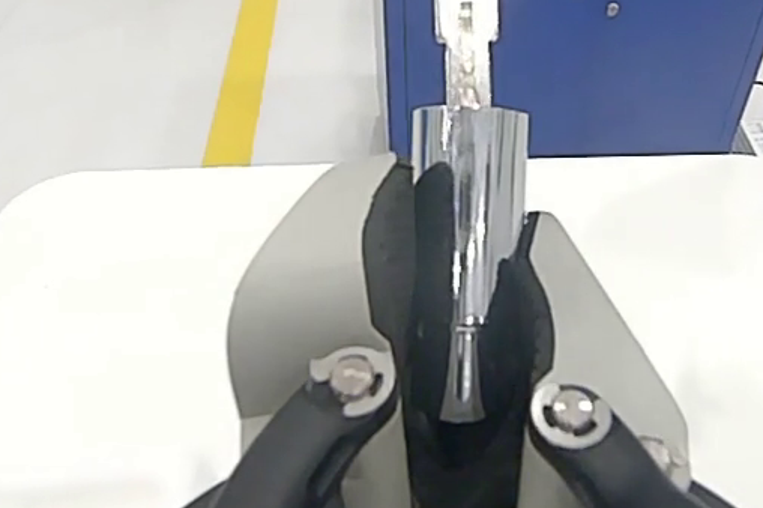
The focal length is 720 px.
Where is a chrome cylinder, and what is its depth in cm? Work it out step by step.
Position in the image: (482, 142)
Opposite edges: (470, 108), (470, 421)
Size in the image = 421 − 108 = 313 px
True size ≈ 5.0 cm
Distance = focal length × true size ÷ size in the image = 720 × 5.0 ÷ 313 = 11.5 cm
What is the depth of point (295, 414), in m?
0.091
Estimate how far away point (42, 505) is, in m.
0.317
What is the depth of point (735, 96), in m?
1.215
